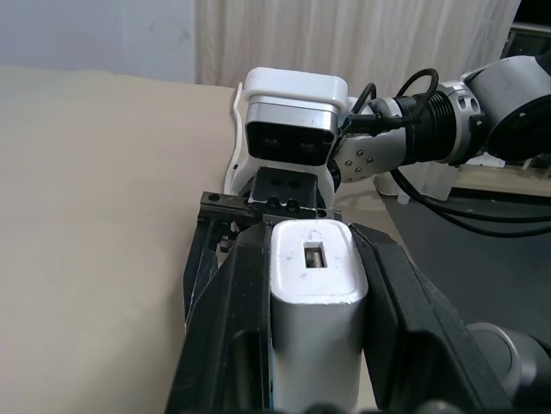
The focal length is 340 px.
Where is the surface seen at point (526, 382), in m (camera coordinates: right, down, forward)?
(0.216, 0.149, 0.288)

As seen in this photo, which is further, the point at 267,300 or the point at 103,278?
the point at 103,278

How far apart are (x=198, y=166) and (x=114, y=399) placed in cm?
24.0

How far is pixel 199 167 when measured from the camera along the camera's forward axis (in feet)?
1.152

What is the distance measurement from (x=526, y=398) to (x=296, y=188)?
0.283 m

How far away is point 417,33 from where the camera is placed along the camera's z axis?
132.9 centimetres

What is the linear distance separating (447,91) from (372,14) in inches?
48.45

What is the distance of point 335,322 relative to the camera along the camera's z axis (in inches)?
2.83

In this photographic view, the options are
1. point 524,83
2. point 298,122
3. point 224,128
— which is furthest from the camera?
point 224,128

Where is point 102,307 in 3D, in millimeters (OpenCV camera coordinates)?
(-96, 55, 189)

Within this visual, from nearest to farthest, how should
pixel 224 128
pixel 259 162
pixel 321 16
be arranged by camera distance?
1. pixel 259 162
2. pixel 224 128
3. pixel 321 16

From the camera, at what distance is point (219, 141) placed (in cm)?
41.9

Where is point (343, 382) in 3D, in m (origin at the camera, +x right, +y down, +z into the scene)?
(0.016, 0.041, 0.079)

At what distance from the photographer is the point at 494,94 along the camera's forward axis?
0.258m

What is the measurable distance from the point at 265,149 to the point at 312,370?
0.119m

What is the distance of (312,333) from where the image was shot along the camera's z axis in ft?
0.239

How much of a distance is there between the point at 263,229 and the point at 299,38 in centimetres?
141.4

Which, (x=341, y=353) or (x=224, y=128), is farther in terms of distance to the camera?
(x=224, y=128)

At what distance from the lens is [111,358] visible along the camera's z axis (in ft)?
0.538

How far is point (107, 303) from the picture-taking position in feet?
0.629

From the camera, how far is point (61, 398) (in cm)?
14.6

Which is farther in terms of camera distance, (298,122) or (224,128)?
(224,128)

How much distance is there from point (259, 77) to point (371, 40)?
1384 mm
